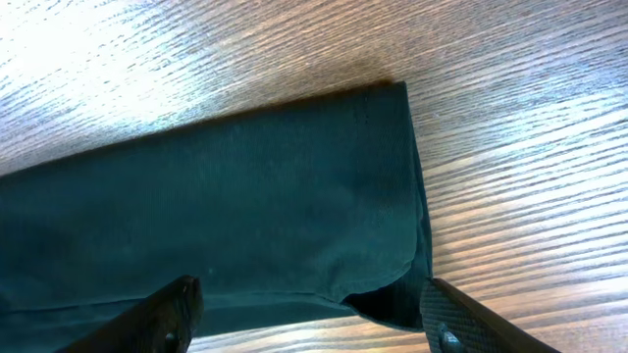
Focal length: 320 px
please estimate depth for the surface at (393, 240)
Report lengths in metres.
0.165 metres

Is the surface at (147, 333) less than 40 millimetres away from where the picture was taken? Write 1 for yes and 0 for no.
0

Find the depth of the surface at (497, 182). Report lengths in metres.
0.163 metres

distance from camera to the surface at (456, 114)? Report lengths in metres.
0.148 metres

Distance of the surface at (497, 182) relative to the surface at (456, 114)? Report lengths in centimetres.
4.5 centimetres

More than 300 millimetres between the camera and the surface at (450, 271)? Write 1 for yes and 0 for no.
0

